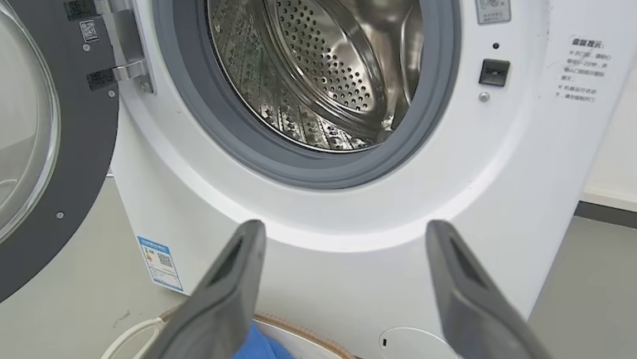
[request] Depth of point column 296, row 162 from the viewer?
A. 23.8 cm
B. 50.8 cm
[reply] B
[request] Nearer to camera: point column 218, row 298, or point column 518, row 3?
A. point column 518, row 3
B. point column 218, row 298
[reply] B
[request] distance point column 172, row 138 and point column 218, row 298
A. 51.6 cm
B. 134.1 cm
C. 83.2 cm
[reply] A
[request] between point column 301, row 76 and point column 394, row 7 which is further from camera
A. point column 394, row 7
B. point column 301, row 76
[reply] B
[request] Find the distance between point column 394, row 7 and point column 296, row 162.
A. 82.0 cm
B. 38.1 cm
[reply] B
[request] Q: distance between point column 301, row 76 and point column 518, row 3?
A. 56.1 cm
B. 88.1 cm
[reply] A
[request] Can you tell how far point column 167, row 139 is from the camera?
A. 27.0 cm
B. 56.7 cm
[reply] B
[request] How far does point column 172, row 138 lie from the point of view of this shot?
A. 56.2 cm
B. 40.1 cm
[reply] A
